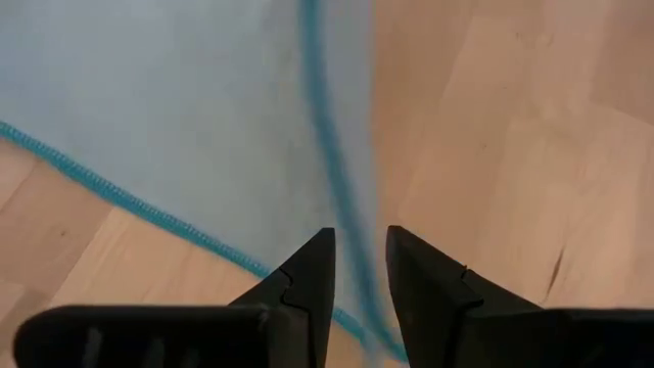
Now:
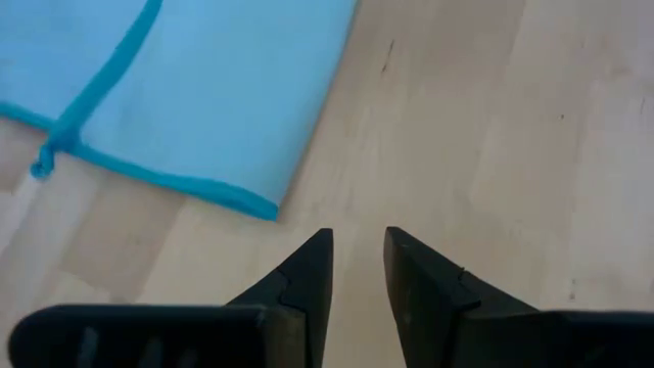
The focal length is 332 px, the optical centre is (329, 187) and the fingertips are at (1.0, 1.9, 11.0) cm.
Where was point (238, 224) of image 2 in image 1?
[163, 237]
